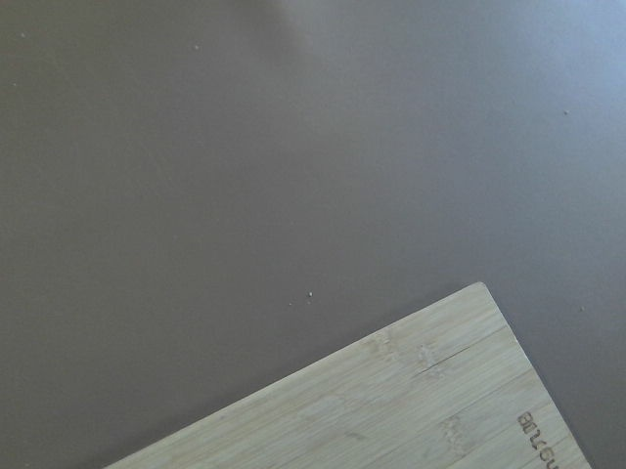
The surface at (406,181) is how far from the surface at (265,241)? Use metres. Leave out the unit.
0.117

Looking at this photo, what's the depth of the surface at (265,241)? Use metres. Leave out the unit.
0.310

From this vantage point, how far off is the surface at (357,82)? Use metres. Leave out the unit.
0.365

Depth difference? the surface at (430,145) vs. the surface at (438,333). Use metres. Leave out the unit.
0.063

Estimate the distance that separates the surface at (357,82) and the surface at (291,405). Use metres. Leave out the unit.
0.249

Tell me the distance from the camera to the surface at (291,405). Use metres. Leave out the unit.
0.267

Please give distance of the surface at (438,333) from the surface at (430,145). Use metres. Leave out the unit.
0.149

